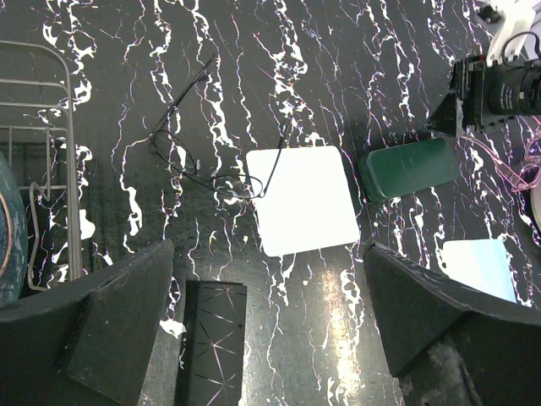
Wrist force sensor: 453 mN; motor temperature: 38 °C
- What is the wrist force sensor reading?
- The wrist force sensor reads 453 mN.
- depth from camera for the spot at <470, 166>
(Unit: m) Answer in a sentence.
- The spot at <470, 166> appears at a camera distance of 0.557 m.
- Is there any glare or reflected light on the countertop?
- Yes, a warm patch of light reflects off the shiny surface near the bottom of the photo.
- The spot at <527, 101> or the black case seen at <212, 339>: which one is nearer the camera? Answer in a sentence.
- Of the two, the spot at <527, 101> and the black case seen at <212, 339>, the one nearest the camera is the black case seen at <212, 339>.
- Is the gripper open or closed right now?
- It is open.
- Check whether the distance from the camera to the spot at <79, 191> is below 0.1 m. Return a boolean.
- false
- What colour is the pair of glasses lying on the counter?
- The glasses are black.
